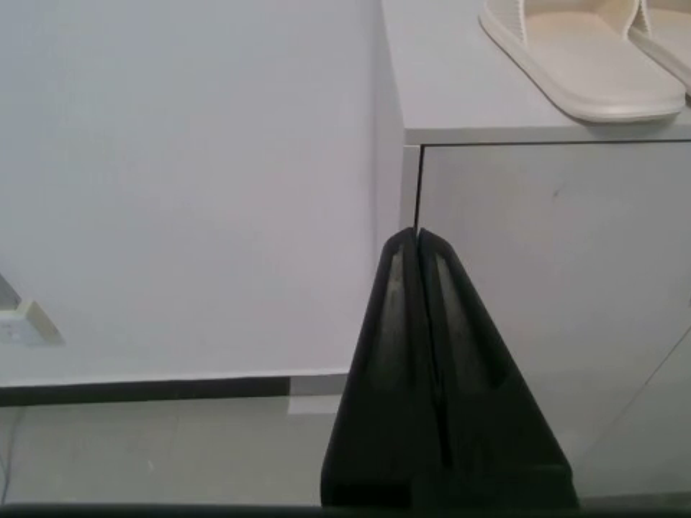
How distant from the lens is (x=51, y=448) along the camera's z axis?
77.9 cm

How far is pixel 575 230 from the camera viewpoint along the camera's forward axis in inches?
10.09

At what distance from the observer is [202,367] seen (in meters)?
0.772

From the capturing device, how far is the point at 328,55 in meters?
0.436

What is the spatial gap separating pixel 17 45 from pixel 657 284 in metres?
0.548

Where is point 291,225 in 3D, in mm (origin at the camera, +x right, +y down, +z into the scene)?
(-64, -40, 568)

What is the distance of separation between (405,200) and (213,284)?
452 millimetres

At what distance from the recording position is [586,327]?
323 mm

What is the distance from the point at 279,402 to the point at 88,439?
0.309 metres

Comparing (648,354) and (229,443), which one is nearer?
(648,354)

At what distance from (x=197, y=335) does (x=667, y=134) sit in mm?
646

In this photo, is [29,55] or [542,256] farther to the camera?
[29,55]

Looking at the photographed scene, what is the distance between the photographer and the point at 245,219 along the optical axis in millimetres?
563

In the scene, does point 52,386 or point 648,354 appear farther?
point 52,386

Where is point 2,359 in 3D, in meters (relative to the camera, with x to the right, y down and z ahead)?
(-0.518, 0.152, 0.741)

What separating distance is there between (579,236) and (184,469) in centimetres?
71.5

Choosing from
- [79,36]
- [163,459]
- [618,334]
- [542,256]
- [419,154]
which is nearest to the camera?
[419,154]

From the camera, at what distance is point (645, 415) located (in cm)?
42.9

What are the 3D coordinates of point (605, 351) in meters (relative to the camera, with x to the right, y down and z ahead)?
(0.199, 0.071, 0.348)

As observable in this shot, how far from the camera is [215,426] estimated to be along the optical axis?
31.33 inches

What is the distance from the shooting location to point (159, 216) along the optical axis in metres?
0.559

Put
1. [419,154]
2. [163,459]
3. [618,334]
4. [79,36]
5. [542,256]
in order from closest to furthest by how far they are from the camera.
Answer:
[419,154] → [542,256] → [618,334] → [79,36] → [163,459]

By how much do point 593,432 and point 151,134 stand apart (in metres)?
0.538
